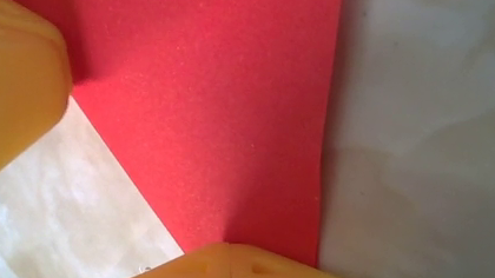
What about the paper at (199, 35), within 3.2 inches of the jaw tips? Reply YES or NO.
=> YES
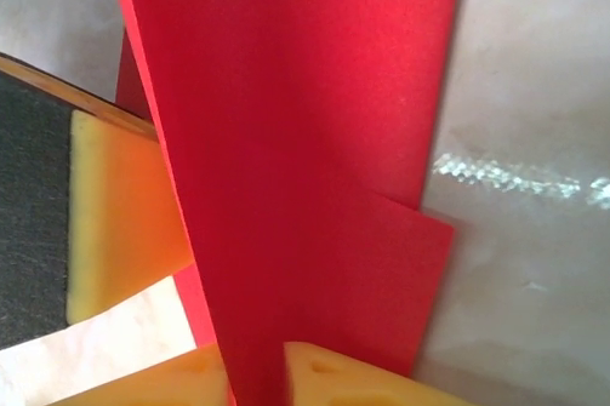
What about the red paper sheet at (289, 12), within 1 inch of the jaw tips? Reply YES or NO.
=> NO
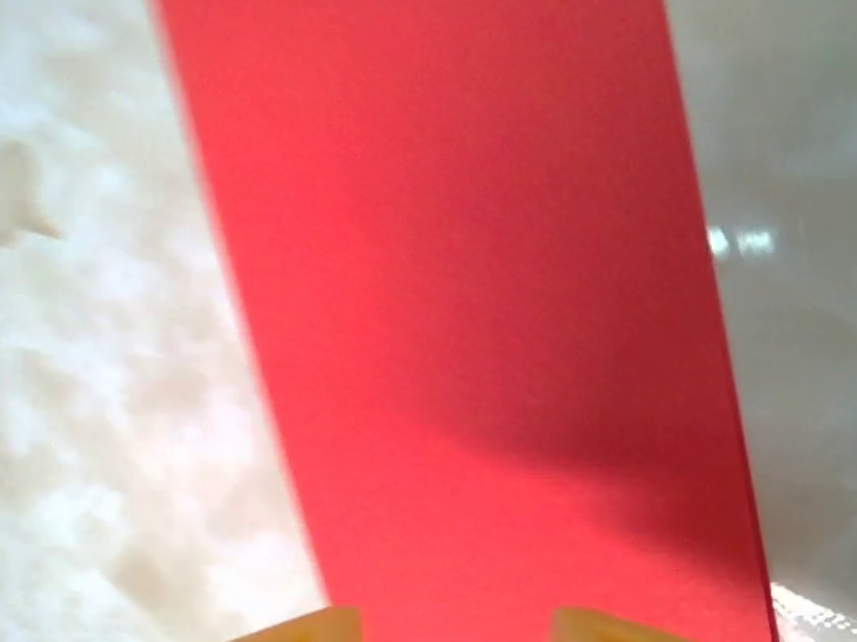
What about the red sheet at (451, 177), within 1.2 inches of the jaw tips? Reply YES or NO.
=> NO
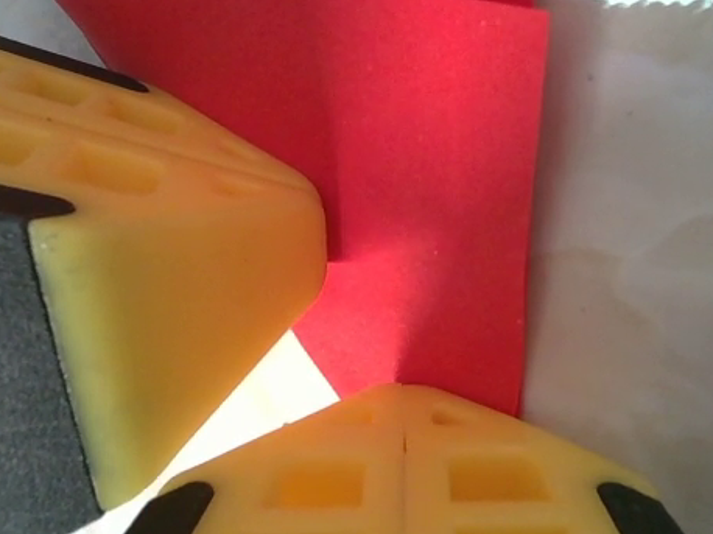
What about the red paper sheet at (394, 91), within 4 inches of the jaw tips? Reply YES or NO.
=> YES
